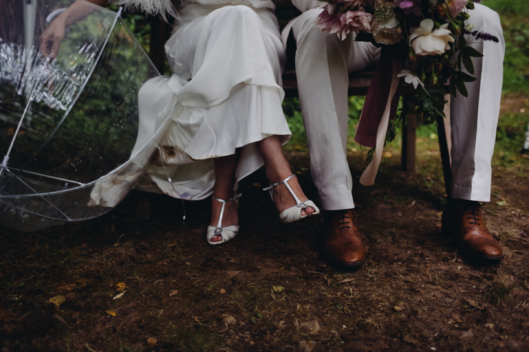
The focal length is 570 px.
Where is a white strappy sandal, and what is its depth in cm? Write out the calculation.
Location: (295, 209)
Endpoints: (273, 183), (306, 217)
Apparent span = sqrt((306 - 273)**2 + (217 - 183)**2) = 47 px
Physical span ~ 10.2 cm
Distance = focal length * physical span / apparent span = 570 * 10.2 / 47 = 123.7 cm
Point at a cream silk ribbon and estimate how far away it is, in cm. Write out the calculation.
Location: (381, 130)
Endpoints: (367, 185), (399, 61)
Apparent span = sqrt((399 - 367)**2 + (185 - 61)**2) = 128 px
Physical span ~ 27.9 cm
Distance = focal length * physical span / apparent span = 570 * 27.9 / 128 = 124.2 cm
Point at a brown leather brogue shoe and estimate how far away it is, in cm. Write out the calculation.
Location: (470, 230)
Endpoints: (448, 203), (493, 259)
Apparent span = sqrt((493 - 448)**2 + (259 - 203)**2) = 72 px
Physical span ~ 16.6 cm
Distance = focal length * physical span / apparent span = 570 * 16.6 / 72 = 131.4 cm
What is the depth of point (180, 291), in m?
1.208
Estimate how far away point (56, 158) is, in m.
1.180
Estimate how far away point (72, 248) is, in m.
1.383
